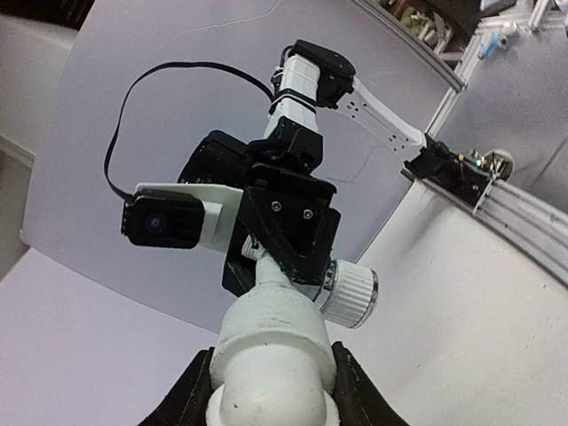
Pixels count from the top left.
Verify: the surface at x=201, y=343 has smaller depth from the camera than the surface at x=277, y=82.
No
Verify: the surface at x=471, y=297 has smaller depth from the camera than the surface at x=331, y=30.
Yes
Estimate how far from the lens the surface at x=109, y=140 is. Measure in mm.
649 millimeters
